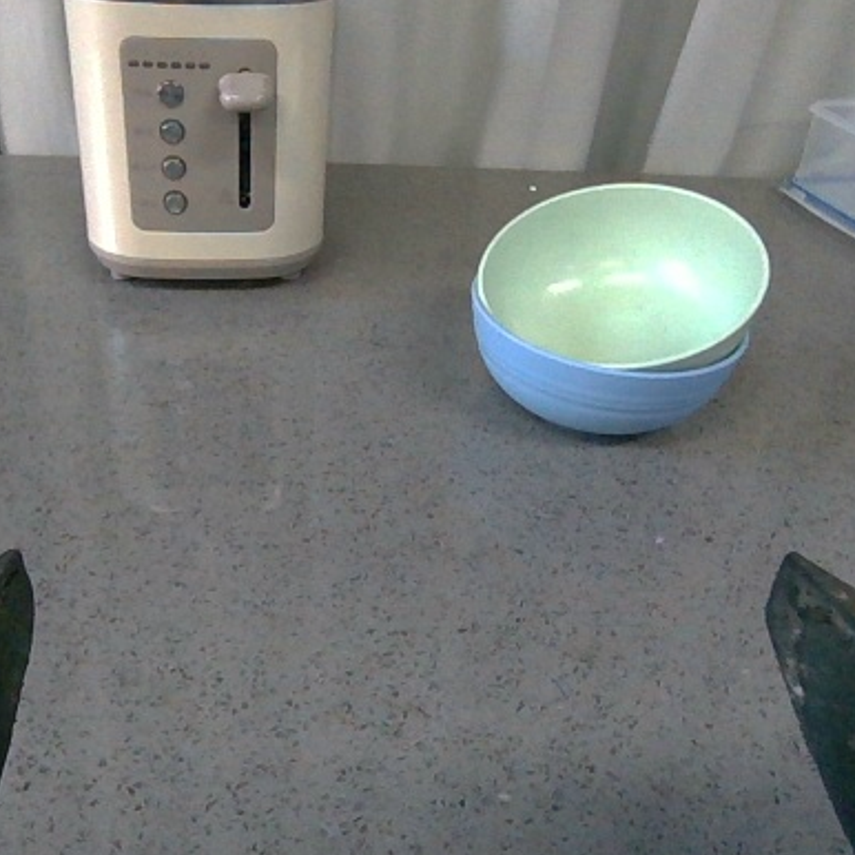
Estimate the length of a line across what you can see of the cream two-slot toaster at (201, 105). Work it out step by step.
Actual size ≈ 14.0 cm
Opposite edges: (76, 105), (326, 105)
Apparent size = 326 - 76 = 250 px
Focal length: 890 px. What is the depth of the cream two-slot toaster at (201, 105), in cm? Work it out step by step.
Distance = focal length · actual size / apparent size = 890 · 14.0 / 250 = 49.8 cm
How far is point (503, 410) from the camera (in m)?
0.456
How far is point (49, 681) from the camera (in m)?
0.304
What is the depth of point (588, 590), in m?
0.351
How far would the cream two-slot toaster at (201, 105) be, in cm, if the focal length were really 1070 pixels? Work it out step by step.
Distance = focal length · actual size / apparent size = 1070 · 14.0 / 250 = 59.9 cm
